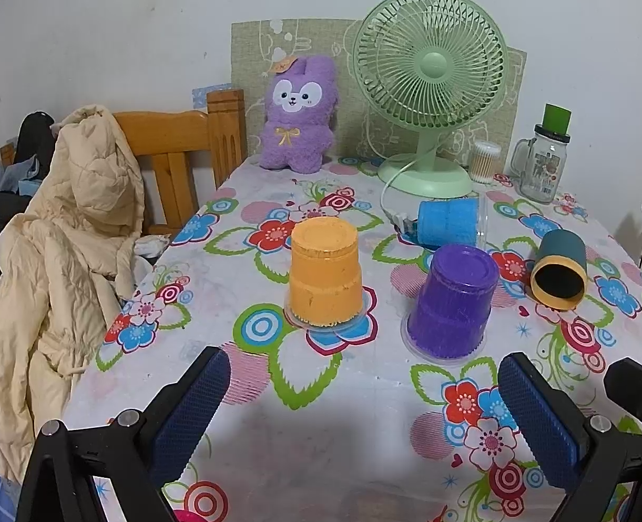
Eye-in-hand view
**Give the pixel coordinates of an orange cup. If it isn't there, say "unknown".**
x=324, y=276

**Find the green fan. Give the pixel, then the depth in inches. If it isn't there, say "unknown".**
x=429, y=89, 14.6 inches

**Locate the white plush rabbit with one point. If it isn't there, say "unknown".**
unknown

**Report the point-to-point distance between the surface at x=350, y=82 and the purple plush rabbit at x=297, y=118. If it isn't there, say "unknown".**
5.7 inches

